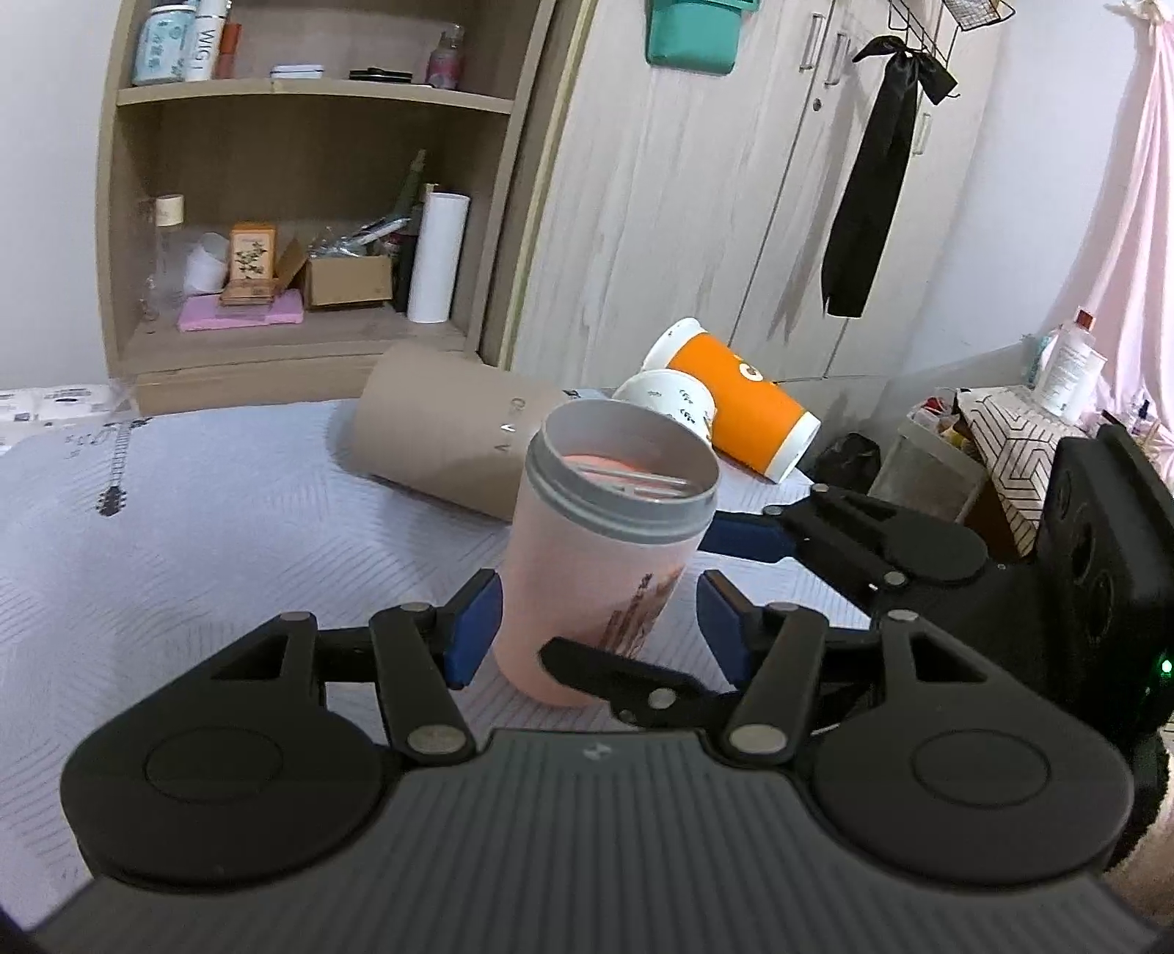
Assuming the pink cup at (596, 555) and the orange paper cup at (764, 428) were identical in real size, which would cover more pixels, the orange paper cup at (764, 428) or the pink cup at (596, 555)?
The pink cup.
Suppose an object were set at the exact midpoint of the orange paper cup at (764, 428) and the beige cup at (446, 425). Would it show up left of the orange paper cup at (764, 428) in the image?
Yes.
If an object at the centre and the orange paper cup at (764, 428) were listed from right to left, would the orange paper cup at (764, 428) be listed after or before the centre object?
Before.
Which would a tape measure from the camera show a smaller reading for, the orange paper cup at (764, 428) or the beige cup at (446, 425)?
The beige cup.
A helper must lay a rope straight from the camera to one object. Which requires the longest rope, the beige cup at (446, 425) or the pink cup at (596, 555)?
The beige cup.
